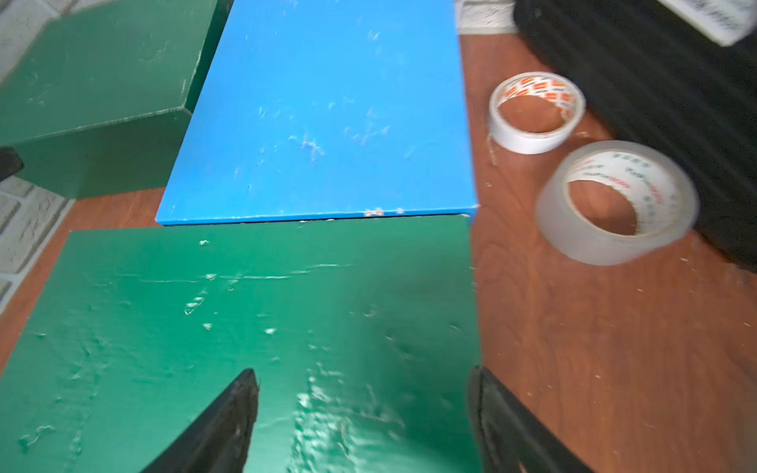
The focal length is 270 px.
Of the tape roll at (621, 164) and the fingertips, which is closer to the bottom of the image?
The fingertips are nearer the bottom of the image than the tape roll at (621, 164).
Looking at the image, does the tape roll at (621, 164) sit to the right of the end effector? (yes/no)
yes
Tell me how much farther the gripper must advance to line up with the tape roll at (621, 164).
Close to 0.187 meters.
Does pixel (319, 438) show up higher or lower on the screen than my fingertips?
Pixel (319, 438) is lower in the picture.
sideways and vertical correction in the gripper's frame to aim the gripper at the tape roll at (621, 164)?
Shift 0.235 meters right and 0.031 meters up.
